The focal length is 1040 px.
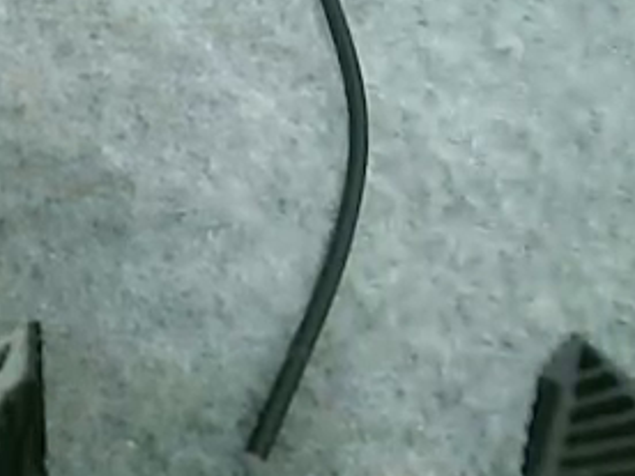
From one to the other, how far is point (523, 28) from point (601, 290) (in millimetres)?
71

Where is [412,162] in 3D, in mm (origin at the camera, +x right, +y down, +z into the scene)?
(21, -17, 234)

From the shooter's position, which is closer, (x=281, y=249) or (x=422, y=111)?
(x=281, y=249)

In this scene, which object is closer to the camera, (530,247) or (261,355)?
(261,355)

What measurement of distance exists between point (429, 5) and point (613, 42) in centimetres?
5.6

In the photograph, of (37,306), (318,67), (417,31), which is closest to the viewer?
(37,306)

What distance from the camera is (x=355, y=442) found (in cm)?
19.7

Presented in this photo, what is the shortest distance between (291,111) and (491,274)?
5.5cm

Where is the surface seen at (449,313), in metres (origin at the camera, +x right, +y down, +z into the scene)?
(0.027, 0.015, 0.221)

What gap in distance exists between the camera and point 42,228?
18.3 cm

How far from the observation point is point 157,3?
21.9 centimetres

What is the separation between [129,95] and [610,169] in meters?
0.123

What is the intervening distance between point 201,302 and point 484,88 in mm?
99

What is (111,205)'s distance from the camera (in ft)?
0.629

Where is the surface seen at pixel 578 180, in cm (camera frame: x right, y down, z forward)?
(6.0, -1.4, 25.7)

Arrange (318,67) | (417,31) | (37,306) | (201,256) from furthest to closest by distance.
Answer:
(417,31) → (318,67) → (201,256) → (37,306)

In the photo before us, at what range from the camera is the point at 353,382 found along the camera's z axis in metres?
0.203

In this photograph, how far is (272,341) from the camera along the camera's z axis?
0.197m

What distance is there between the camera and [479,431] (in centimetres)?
21.2

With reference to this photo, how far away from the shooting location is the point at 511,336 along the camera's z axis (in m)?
0.226

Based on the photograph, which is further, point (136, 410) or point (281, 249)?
point (281, 249)

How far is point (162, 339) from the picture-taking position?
0.186 meters

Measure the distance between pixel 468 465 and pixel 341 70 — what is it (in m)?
0.087
